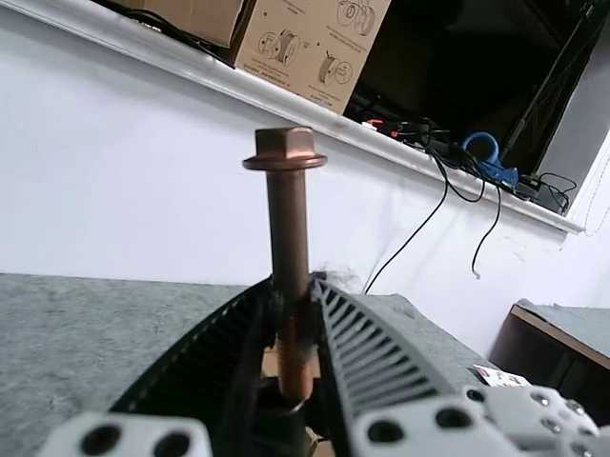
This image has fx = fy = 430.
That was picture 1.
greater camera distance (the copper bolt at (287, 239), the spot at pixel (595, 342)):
spot at pixel (595, 342)
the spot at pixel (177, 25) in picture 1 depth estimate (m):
0.377
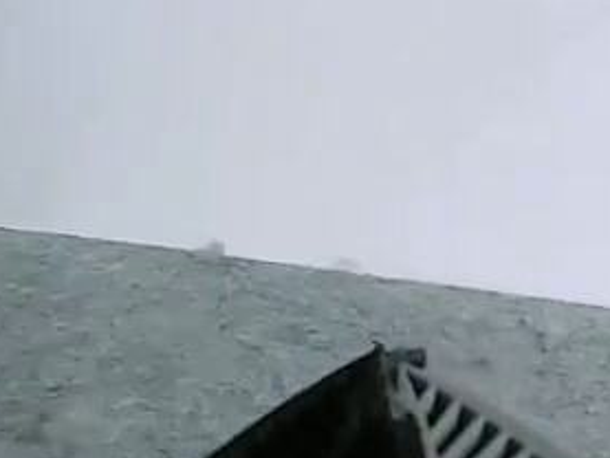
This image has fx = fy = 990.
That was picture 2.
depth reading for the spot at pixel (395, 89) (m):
0.436
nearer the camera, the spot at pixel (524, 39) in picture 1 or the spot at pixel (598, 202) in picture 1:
spot at pixel (524, 39) in picture 1
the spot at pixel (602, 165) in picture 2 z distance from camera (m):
0.449
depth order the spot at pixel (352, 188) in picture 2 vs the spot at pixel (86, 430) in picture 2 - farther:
spot at pixel (352, 188) in picture 2
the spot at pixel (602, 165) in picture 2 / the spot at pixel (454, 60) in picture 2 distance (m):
0.088
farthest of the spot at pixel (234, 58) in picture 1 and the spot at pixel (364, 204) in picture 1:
spot at pixel (364, 204) in picture 1
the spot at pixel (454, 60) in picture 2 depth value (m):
0.430
